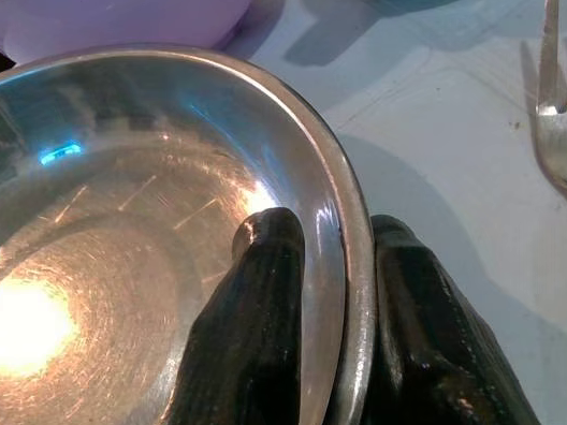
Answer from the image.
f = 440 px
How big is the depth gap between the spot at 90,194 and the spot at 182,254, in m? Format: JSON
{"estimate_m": 0.025}

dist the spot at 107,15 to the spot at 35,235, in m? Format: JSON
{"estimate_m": 0.079}

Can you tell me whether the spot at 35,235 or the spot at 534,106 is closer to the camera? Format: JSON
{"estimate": "spot at 534,106"}

